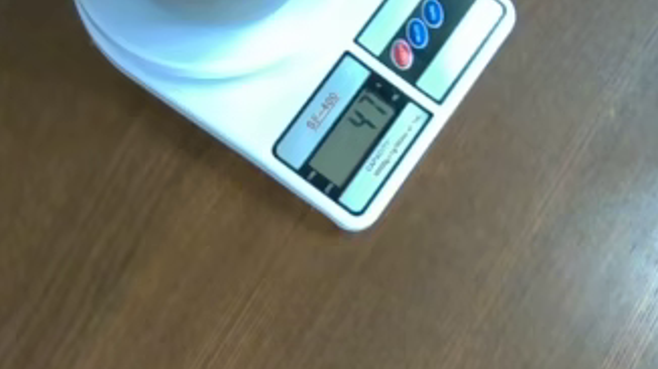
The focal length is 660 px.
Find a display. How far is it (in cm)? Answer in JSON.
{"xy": [370, 113], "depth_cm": 33.1}
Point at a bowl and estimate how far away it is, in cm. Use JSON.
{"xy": [214, 5], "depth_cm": 28.0}
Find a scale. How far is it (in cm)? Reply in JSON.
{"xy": [325, 85], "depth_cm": 33.0}
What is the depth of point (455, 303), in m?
0.331
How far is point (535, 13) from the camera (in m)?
0.362
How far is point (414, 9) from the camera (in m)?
0.340
